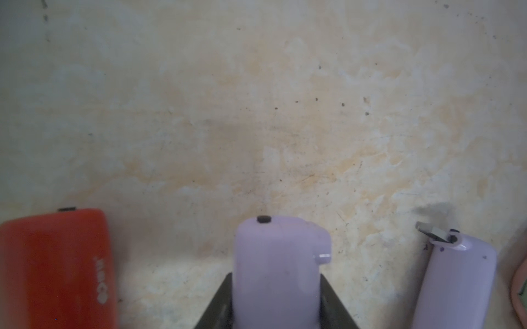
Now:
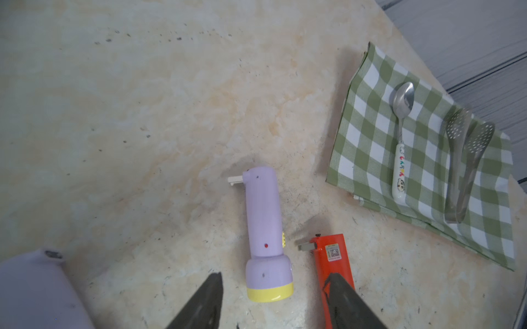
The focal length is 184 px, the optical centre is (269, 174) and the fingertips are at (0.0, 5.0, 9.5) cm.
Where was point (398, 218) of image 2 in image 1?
out of view
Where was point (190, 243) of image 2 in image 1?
[351, 271]
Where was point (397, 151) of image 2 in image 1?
out of view
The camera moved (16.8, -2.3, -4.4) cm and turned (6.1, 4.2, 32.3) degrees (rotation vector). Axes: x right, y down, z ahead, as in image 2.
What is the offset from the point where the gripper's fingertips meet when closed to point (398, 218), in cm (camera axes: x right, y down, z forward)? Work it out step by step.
Match in image 1: out of view, so can't triangulate
Estimated depth ≈ 23.4 cm
Right of the camera ≈ 16.3 cm
Down from the camera ≈ 5.3 cm
From the fingertips = (right, down, depth) - fingertips = (16.3, 5.3, 23.4) - (0.0, 5.0, 9.5) = (16.3, 0.3, 13.9) cm
Would the fingertips close on that exact spot? no
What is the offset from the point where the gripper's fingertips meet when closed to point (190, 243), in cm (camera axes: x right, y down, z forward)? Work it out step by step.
Match in image 1: (351, 271)
Lens distortion: small
With the camera's turn undone = (351, 271) rotated by (-6.1, -4.2, -32.3) degrees = (384, 235)
Shift in x = 384 - 190 = 194 px
Pixels from centre = 384 - 269 = 115 px
Depth = (focal length · move right - pixels from centre · move ahead) / shift = (184 · 16.8 - 115 · (-4.4)) / 194 = (3091.2 - (-506)) / 194 = 3597.2 / 194 = 18.5 cm
Right of the camera ≈ -8.0 cm
Down from the camera ≈ 6.5 cm
From the fingertips = (right, down, depth) - fingertips = (-8.0, 6.5, 18.5) - (0.0, 5.0, 9.5) = (-8.0, 1.5, 9.0) cm
Would the fingertips close on that exact spot? no
